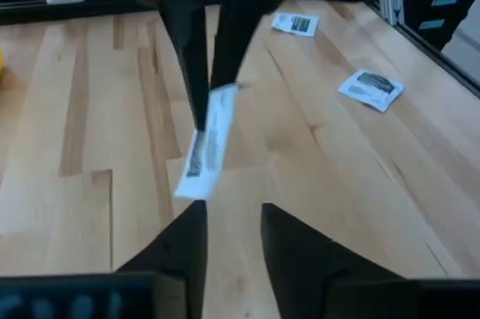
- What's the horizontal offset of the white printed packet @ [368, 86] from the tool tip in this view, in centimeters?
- right by 15.2cm
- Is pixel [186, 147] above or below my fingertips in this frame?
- above
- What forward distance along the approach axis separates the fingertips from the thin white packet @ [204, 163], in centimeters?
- 2.6cm
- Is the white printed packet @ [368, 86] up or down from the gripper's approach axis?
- up
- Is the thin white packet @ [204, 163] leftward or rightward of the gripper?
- left
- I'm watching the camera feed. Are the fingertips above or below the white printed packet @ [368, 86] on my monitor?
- below
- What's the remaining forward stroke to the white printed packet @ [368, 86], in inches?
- 8.7in
